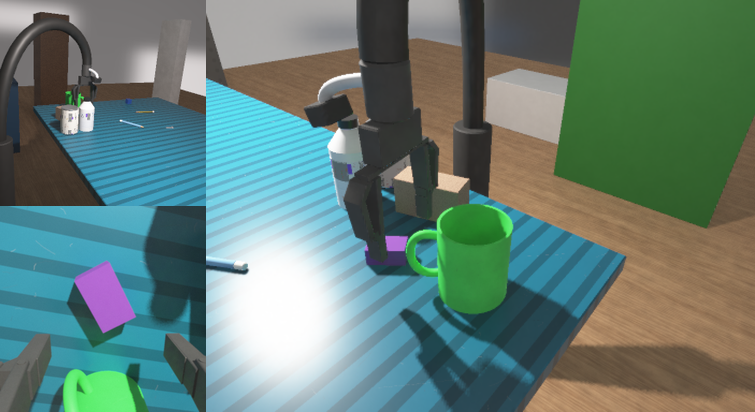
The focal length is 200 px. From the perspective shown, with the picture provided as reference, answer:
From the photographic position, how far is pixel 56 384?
21.6 centimetres

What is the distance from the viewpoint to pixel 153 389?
22.7cm

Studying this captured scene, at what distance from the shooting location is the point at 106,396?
0.179m

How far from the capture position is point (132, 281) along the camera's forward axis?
190 mm

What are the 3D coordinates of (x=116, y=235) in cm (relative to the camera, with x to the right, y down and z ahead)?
(1.1, -6.3, 17.7)

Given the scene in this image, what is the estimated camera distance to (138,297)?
0.195m

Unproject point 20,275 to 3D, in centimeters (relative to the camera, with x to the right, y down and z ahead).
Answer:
(-7.4, -3.0, 18.0)

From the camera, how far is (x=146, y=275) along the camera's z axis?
0.189 metres

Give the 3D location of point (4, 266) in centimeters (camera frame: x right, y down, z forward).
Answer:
(-8.6, -3.8, 17.7)

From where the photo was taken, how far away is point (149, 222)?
0.175 meters

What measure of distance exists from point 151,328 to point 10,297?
0.138 m

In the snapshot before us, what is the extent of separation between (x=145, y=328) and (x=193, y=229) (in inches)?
3.93

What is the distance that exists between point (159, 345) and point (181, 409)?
9.0 centimetres

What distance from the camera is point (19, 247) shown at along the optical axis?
0.174 metres

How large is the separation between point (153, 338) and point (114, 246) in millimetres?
100

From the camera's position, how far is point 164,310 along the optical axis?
200 mm

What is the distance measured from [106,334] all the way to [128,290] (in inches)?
1.92
